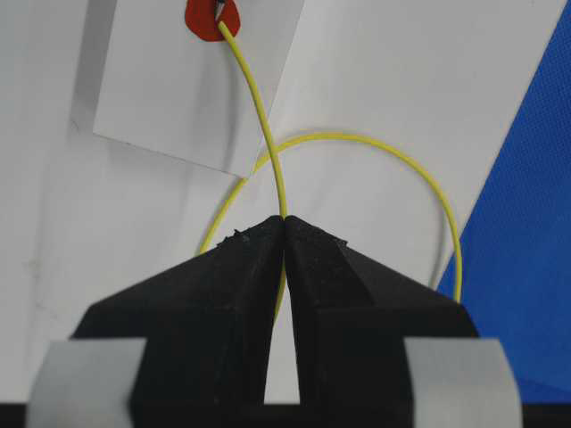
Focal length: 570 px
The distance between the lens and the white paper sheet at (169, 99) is 18.4 cm.
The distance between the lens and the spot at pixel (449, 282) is 24.5 cm.
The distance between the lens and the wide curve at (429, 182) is 22.2 cm.
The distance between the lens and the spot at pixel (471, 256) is 24.5 cm.
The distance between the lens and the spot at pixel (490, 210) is 23.7 cm.
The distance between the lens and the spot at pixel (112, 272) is 22.9 cm.
